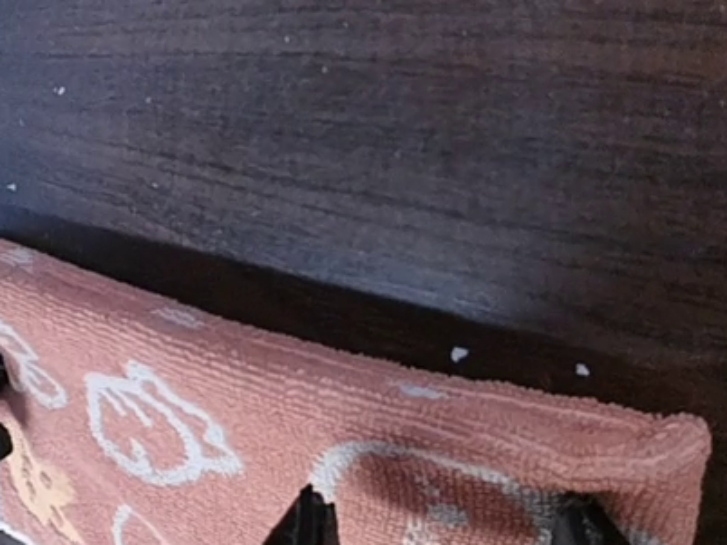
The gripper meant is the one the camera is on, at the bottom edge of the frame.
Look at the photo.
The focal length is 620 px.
Operator: How far should the end effector advance along its axis to be level with the orange towel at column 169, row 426 (centimetres)? No need to be exact.
Robot: 3 cm
Operator: left shift needed to align gripper with the orange towel?
Robot: yes
